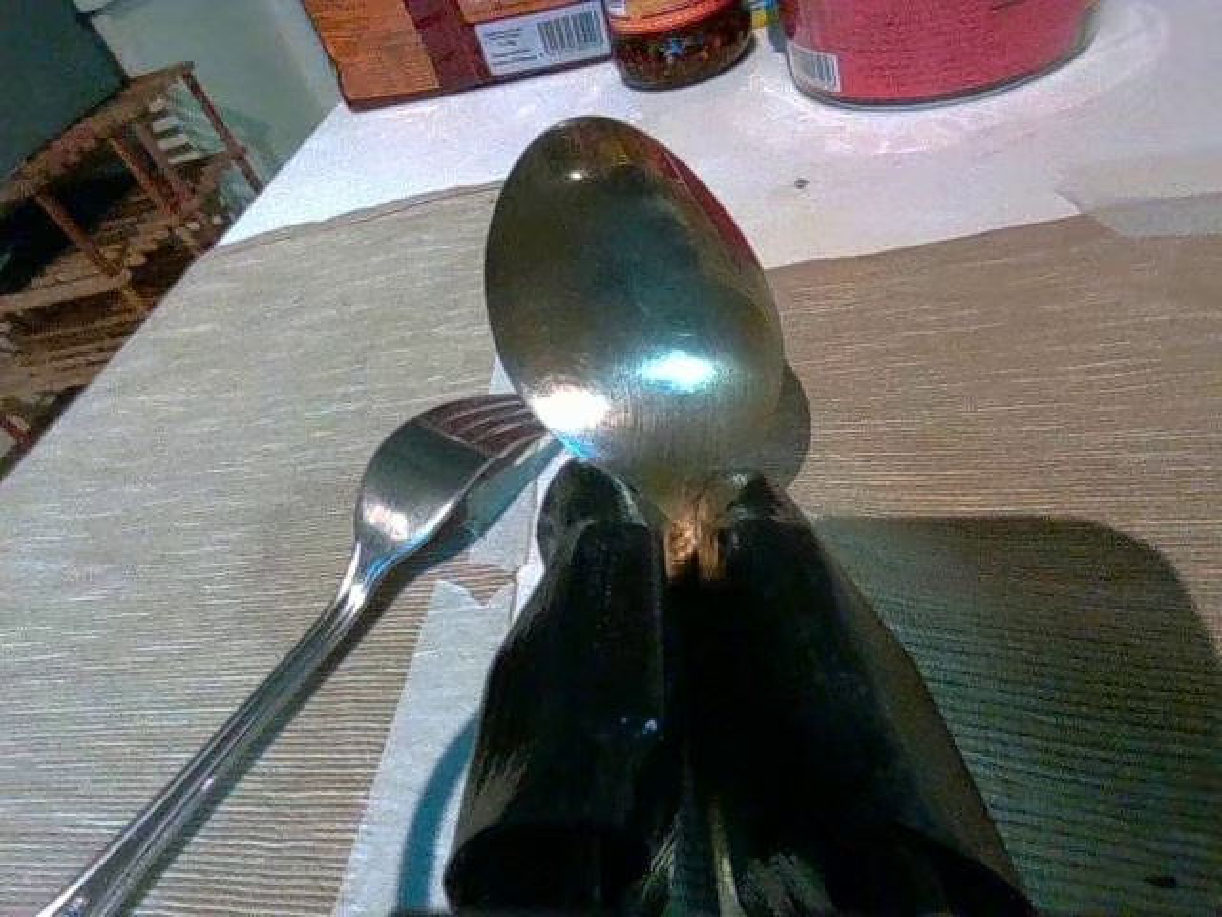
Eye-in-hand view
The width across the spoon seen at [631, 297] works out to 2.0 inches.
